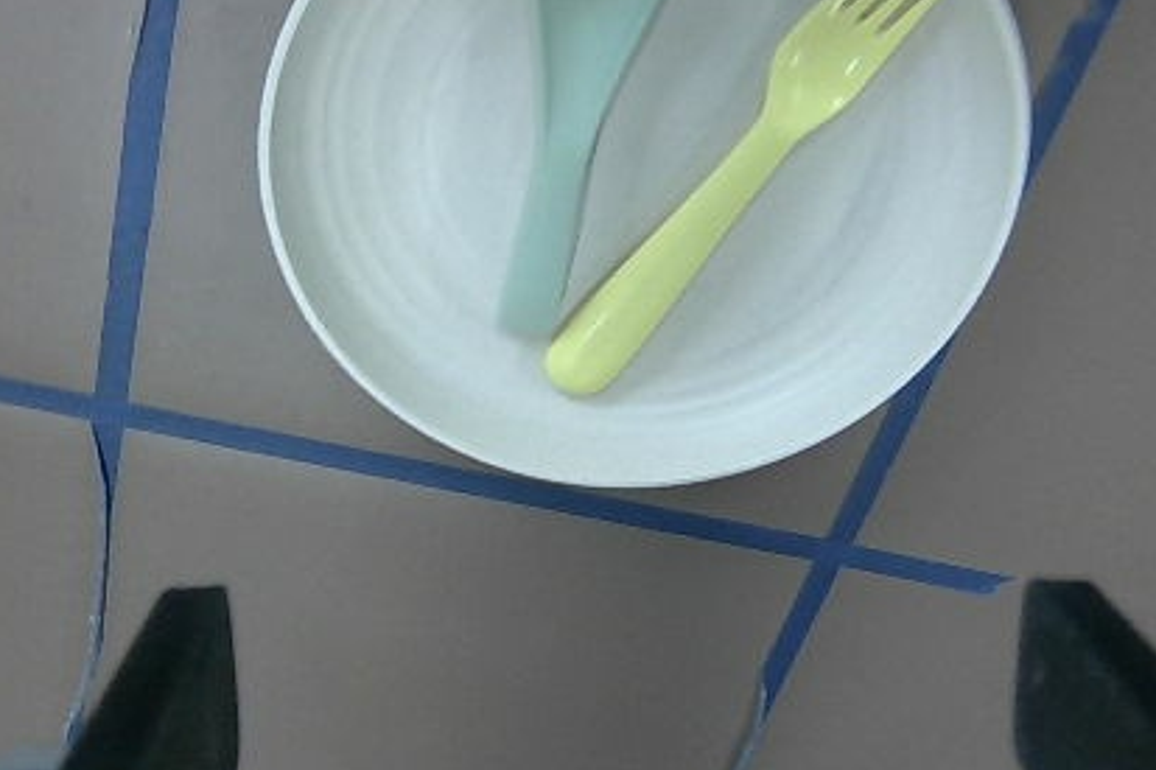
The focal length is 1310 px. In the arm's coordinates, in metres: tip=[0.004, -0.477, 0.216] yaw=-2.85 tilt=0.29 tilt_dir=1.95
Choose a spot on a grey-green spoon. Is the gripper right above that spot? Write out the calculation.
Grey-green spoon: at (575, 51)
Where the gripper would land: (564, 60)
Offset right in the picture ≈ 0.003 m
Offset up in the picture ≈ 0.002 m
Picture right, in the arm's axes = (cos(yaw), sin(yaw)) = (cos(-2.85), sin(-2.85)) = (-0.958, -0.287)
Picture up, in the arm's axes = (-sin(yaw), cos(yaw)) = (0.287, -0.958)
Move = offset right × picture right + offset up × picture up = 0.003 × (-0.958, -0.287) + 0.002 × (0.287, -0.958) = (-0.002, -0.003) m
Goal = tip + move = (0.004, -0.477) + (-0.002, -0.003) = (0.002, -0.480) m
Length of the move = √((-0.002)² + (-0.003)²) = 0.004 m
Lined up (within 0.02 m)? 0.004 < 0.02, so yes
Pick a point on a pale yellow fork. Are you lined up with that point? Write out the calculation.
Pale yellow fork: at (745, 163)
Where the gripper would land: (564, 60)
Offset right in the picture ≈ 0.049 m
Offset up in the picture ≈ -0.028 m
Picture right, in the arm's axes = (cos(yaw), sin(yaw)) = (cos(-2.85), sin(-2.85)) = (-0.958, -0.287)
Picture up, in the arm's axes = (-sin(yaw), cos(yaw)) = (0.287, -0.958)
Move = offset right × picture right + offset up × picture up = 0.049 × (-0.958, -0.287) + (-0.028) × (0.287, -0.958) = (-0.055, 0.013) m
Goal = tip + move = (0.004, -0.477) + (-0.055, 0.013) = (-0.051, -0.464) m
Length of the move = √((-0.055)² + 0.013²) = 0.057 m
Lined up (within 0.02 m)? 0.057 ≥ 0.02, so no
